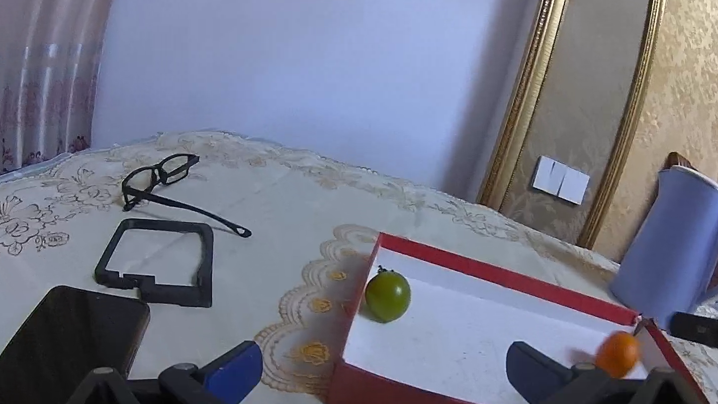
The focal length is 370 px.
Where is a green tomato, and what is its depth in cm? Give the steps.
Location: (387, 295)
Opposite edges: (375, 320), (399, 273)
Size in the image = √((399 − 375)² + (320 − 273)²) = 53 px
Physical size ≈ 3.8 cm
Distance from the camera = focal length × physical size ÷ size in the image = 370 × 3.8 ÷ 53 = 26.5 cm
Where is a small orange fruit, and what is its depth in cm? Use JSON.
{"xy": [617, 353], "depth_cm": 23.5}
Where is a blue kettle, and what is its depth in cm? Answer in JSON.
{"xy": [674, 248], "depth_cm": 40.7}
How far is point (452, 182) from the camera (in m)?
1.017
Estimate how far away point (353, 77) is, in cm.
88.6
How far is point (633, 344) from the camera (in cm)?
23.4
